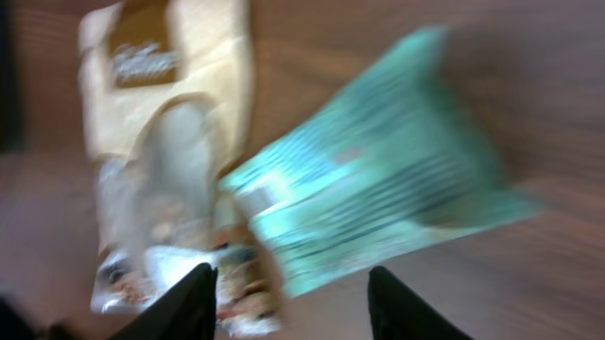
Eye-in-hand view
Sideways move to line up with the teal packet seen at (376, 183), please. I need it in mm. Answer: 37 mm to the right.
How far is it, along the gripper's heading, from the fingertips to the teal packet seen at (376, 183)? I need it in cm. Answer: That'd be 6.0 cm.
